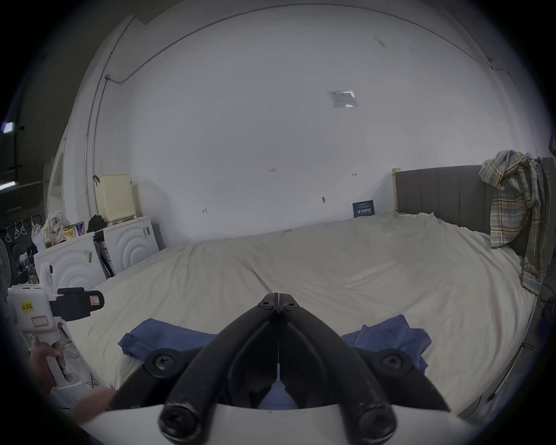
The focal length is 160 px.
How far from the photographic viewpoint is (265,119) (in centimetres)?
111.5

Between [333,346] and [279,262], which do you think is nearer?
[333,346]

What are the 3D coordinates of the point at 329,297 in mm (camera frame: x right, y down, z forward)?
(135, 193, 387)

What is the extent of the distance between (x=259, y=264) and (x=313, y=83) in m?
1.391

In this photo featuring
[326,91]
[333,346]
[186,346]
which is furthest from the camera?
[326,91]

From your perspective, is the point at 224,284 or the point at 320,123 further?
the point at 320,123

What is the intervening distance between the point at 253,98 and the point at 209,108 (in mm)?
404

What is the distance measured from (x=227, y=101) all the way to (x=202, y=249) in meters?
1.215

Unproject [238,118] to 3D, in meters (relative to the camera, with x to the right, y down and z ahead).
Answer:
(-0.314, -0.842, 1.132)

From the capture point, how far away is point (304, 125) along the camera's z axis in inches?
43.04

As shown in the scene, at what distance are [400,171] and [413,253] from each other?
875 mm

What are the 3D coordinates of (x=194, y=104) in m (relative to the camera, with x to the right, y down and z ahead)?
(-0.770, -1.091, 1.132)

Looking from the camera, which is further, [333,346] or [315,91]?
[315,91]

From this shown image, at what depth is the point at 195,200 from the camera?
4.305 ft

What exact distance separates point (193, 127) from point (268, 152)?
2.482 feet

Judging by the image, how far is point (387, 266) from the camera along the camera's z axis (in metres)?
0.434

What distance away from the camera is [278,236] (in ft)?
3.388

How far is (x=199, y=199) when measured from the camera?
1.308 metres

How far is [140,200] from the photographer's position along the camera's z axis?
1.394m

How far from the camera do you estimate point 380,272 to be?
42.1 cm

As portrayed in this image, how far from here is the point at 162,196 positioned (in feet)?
4.436

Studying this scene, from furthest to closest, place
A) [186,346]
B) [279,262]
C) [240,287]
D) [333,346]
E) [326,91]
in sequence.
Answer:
1. [326,91]
2. [279,262]
3. [240,287]
4. [186,346]
5. [333,346]

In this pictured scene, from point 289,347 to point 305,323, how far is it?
21 mm
